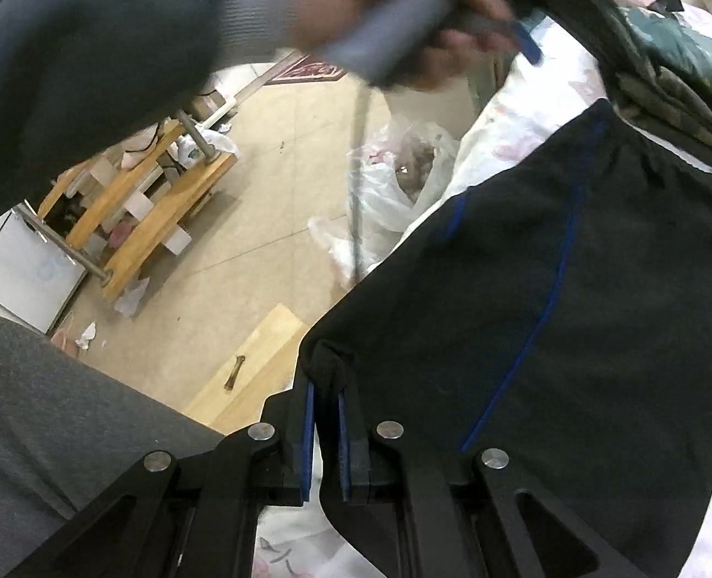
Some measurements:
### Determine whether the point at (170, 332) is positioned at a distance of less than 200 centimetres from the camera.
yes

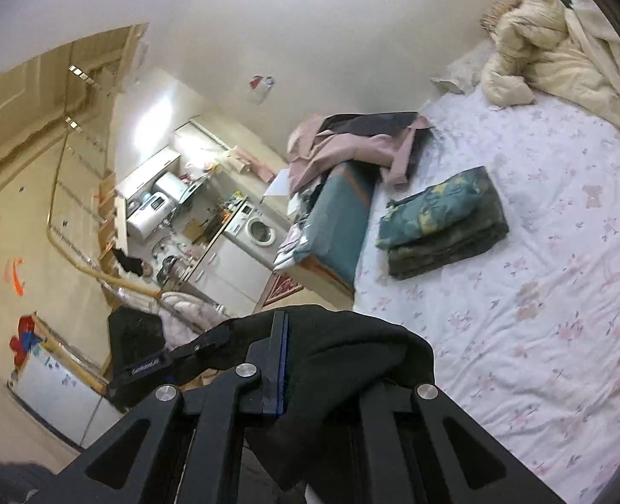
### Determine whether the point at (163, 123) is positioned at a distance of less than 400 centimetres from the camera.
yes

